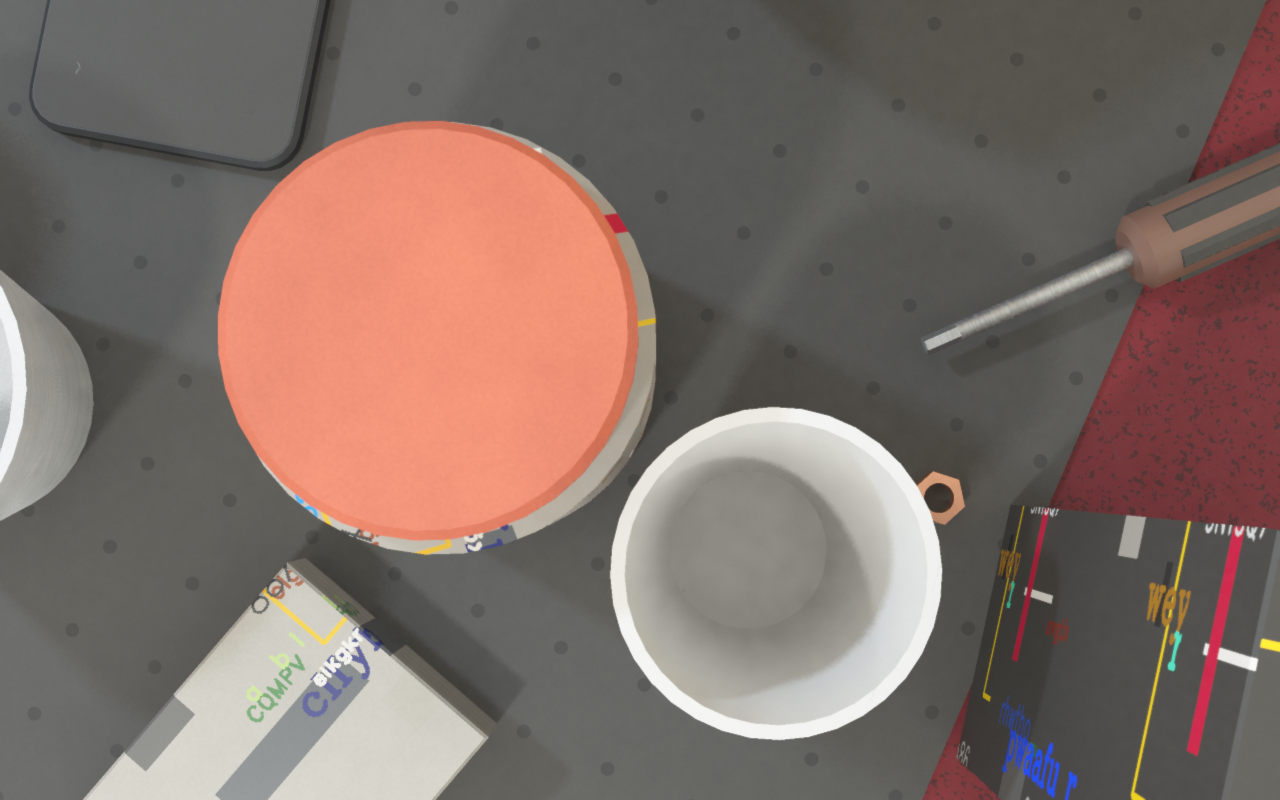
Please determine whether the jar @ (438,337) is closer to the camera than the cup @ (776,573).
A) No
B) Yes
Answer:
B
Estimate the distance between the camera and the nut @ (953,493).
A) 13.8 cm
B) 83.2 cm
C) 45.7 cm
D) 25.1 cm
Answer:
C
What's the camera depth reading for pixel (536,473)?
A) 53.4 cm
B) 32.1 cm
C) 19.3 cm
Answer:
B
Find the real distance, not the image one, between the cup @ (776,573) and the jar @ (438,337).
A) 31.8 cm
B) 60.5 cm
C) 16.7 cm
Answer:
C
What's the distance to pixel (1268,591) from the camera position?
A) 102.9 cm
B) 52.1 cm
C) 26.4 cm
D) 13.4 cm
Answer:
C
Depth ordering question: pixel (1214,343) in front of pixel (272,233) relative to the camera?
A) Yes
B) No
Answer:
B
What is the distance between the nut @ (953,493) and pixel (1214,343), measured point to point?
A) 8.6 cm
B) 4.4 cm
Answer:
A
